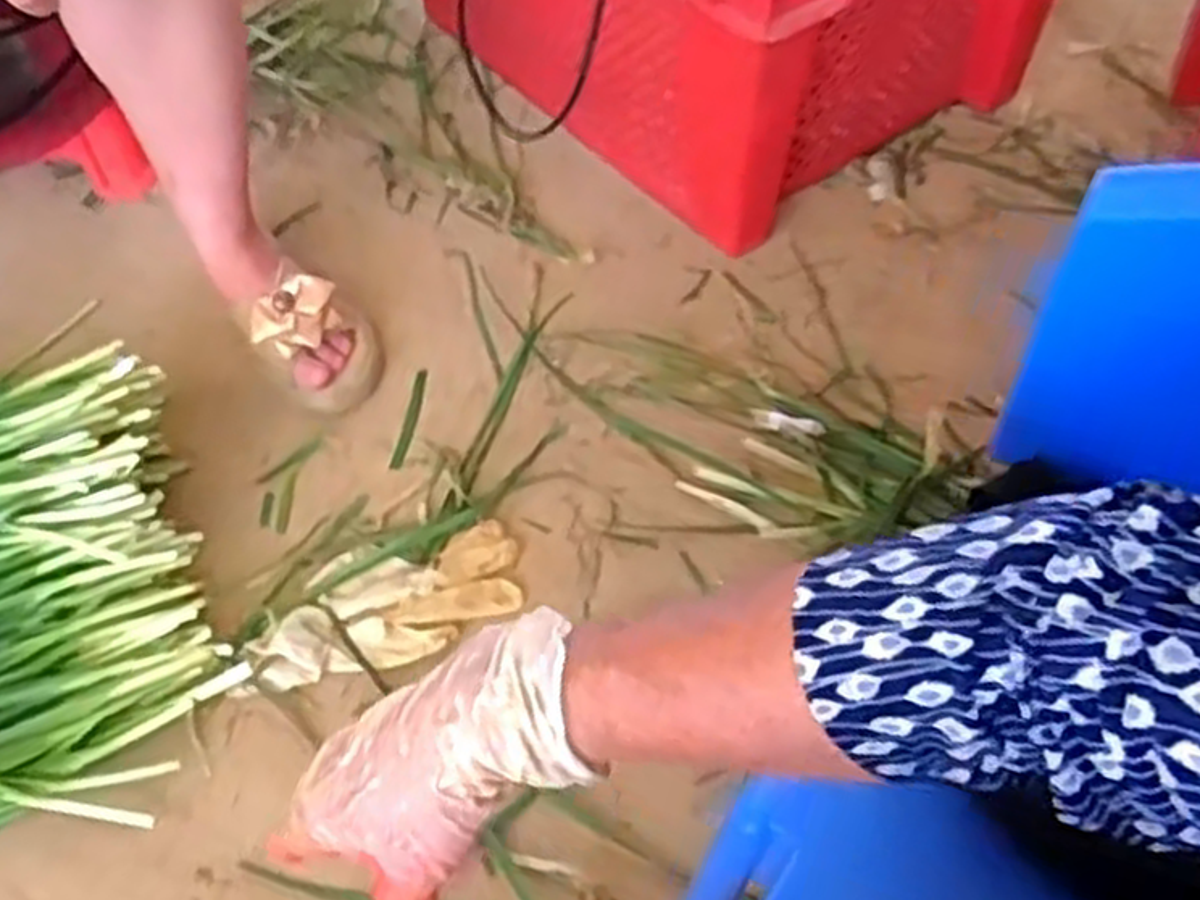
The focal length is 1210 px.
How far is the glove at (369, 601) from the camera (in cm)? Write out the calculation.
Edge pixels: (252, 674), (520, 562)
Physical span ≈ 21.6 cm
Apparent span = √((520 - 252)² + (674 - 562)²) = 290 px
Distance from the camera = focal length × physical span / apparent span = 1210 × 21.6 / 290 = 90.1 cm
